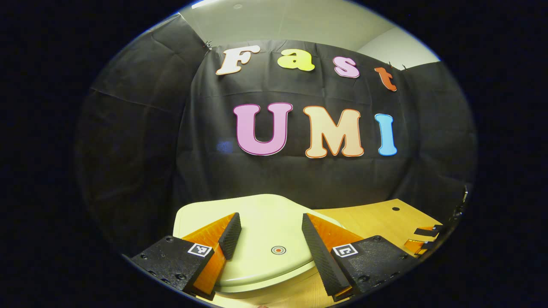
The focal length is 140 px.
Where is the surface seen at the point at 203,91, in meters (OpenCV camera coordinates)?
(-0.408, -0.444, 0.649)

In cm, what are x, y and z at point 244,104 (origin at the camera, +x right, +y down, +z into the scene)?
(-14.3, -30.8, 64.6)

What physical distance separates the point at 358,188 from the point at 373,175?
0.418ft

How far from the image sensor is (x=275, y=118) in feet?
2.072

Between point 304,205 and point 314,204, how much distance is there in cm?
5.4

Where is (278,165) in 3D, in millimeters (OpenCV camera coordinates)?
(31, 46, 664)

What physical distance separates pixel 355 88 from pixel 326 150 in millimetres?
481

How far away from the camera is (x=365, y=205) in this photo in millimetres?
644

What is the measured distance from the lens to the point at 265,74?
626 millimetres

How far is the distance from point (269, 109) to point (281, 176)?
375 millimetres

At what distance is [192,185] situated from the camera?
672 mm

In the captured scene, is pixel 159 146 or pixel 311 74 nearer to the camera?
pixel 159 146

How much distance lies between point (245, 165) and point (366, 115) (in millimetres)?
745

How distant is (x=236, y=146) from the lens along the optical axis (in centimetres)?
67.0

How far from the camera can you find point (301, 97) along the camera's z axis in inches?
24.72

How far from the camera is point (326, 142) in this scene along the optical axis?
633mm

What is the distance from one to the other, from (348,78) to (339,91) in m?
0.160

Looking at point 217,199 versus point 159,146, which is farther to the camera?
point 217,199

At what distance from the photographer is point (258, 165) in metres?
0.673

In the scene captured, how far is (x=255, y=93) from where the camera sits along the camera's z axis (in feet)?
2.082
